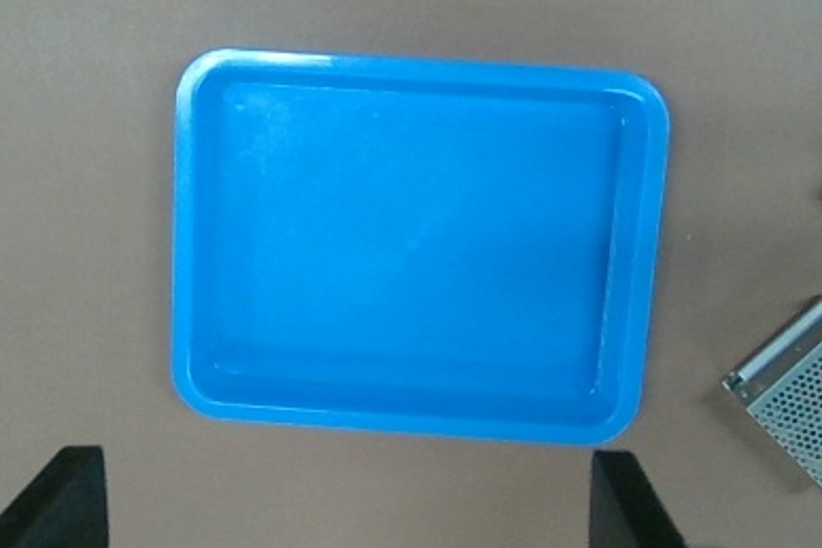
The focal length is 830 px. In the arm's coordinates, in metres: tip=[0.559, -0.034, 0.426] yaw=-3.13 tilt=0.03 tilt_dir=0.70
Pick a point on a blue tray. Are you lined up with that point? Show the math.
Blue tray: pixel (419, 238)
Spot straight below the gripper: (401, 206)
Gap right in the image ≈ 0.013 m
Gap up in the image ≈ -0.024 m
Image right, in the arm's axes = (cos(yaw), sin(yaw)) = (cos(-3.13), sin(-3.13)) = (-1.000, -0.012)
Image up, in the arm's axes = (-sin(yaw), cos(yaw)) = (0.012, -1.000)
Move = gap right * image right + gap up * image up = 0.013 * (-1.000, -0.012) + (-0.024) * (0.012, -1.000) = (-0.013, 0.024) m
Goal = tip + move = (0.559, -0.034) + (-0.013, 0.024) = (0.546, -0.010) m
Length of the move = sqrt((-0.013)^2 + 0.024^2) = 0.027 m
Lined up (within 0.02 m)? 0.027 >= 0.02, so no
